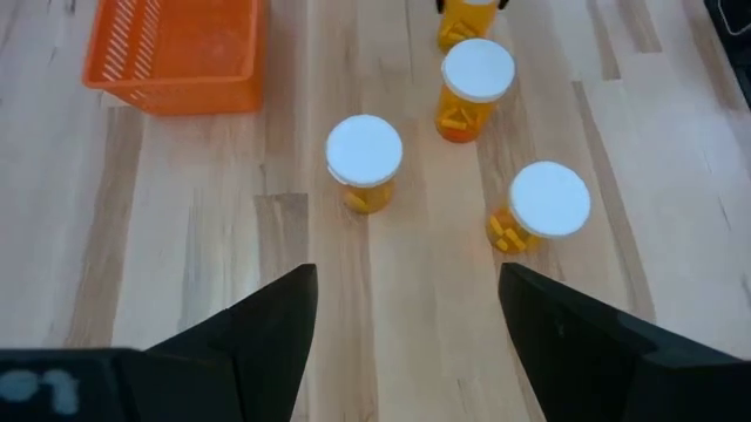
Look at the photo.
If a marble started at the orange basket near [176, 59] and rolled straight toward the right edge of the photo, would it cross the photo's centre line? Answer: yes
Which side of the frame should the arm head for if it wants to touch the orange basket near [176, 59]: right or left? Answer: left
